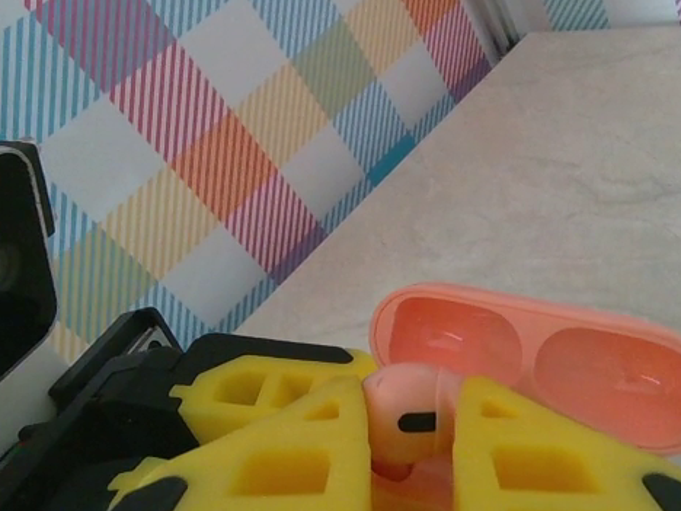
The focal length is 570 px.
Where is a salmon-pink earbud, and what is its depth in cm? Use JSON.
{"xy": [411, 395], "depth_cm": 8.6}
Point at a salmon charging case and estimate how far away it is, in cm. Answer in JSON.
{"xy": [617, 373], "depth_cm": 9.6}
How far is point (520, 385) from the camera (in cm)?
9.9
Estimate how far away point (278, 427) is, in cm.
7.5
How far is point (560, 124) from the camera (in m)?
0.586
